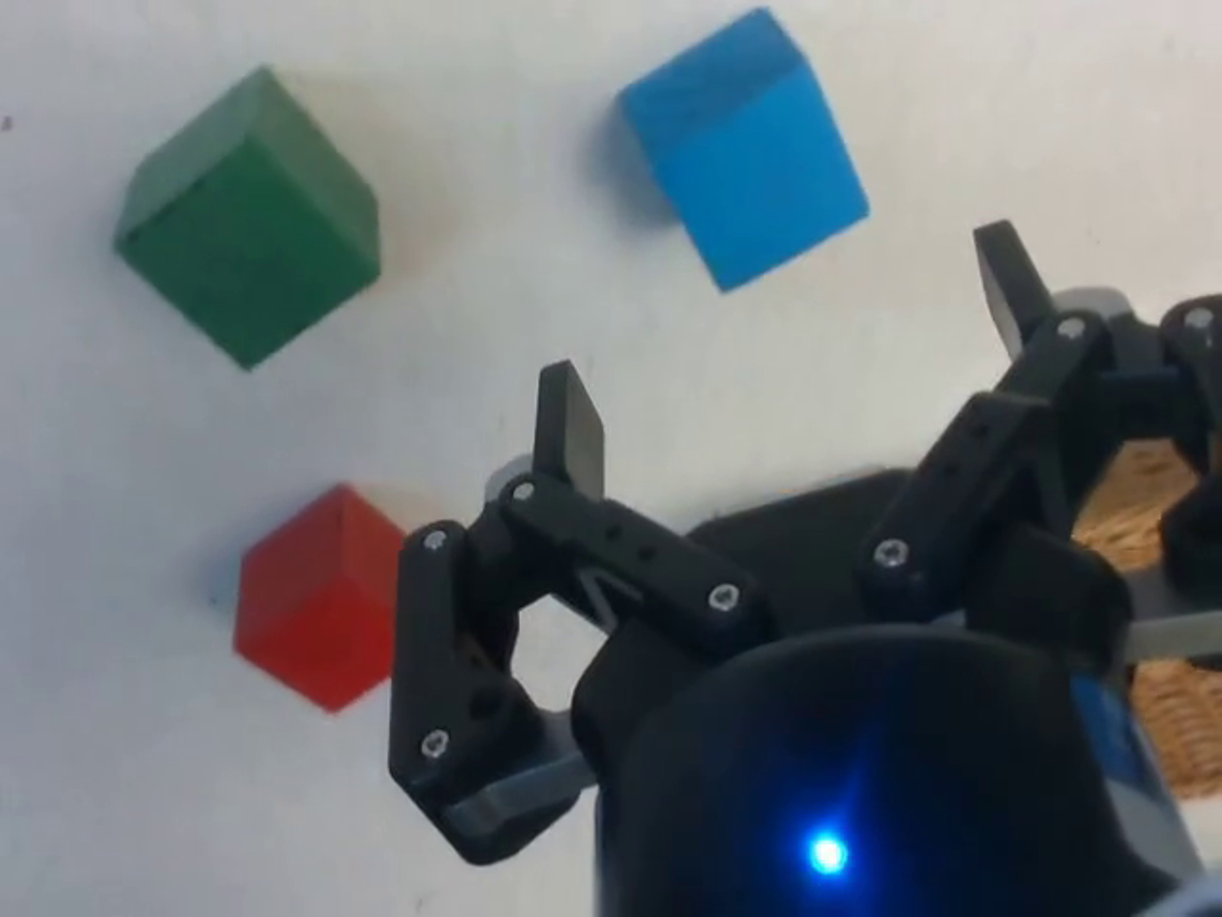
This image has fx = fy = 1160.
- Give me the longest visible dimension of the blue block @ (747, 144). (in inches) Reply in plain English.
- Approximately 2.7 inches.
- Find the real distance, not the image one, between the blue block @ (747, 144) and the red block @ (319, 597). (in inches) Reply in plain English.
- The distance is about 7.8 inches.
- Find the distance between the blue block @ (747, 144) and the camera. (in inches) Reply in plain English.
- Estimated at 12.4 inches.
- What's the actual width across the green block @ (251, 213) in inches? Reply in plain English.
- It's about 2.6 inches across.
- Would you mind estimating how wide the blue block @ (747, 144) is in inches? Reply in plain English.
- Roughly 1.9 inches.
